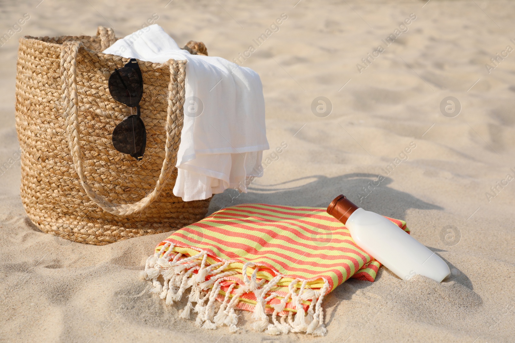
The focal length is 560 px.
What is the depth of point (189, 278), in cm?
76.4
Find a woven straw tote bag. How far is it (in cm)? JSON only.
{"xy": [85, 146], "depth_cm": 83.8}
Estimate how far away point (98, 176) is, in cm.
85.2
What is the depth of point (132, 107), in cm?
81.9
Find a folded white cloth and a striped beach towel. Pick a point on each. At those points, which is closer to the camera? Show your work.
Folded white cloth: pixel (219, 120), depth ~ 85.4 cm
Striped beach towel: pixel (259, 267), depth ~ 77.6 cm
Compare the depths: 77.6 < 85.4
Answer: striped beach towel
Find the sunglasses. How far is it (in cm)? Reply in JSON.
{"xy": [130, 97], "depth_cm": 80.8}
